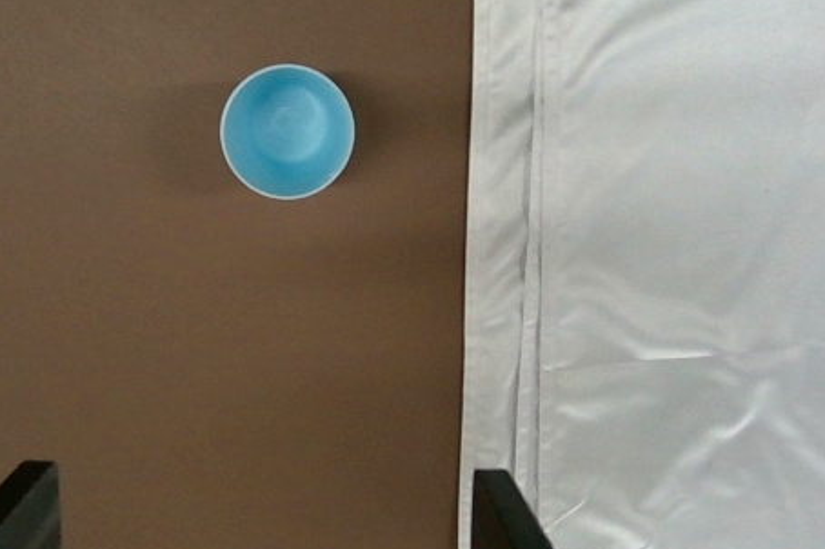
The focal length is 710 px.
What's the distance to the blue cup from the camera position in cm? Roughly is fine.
46

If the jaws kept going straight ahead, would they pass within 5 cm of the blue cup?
No.

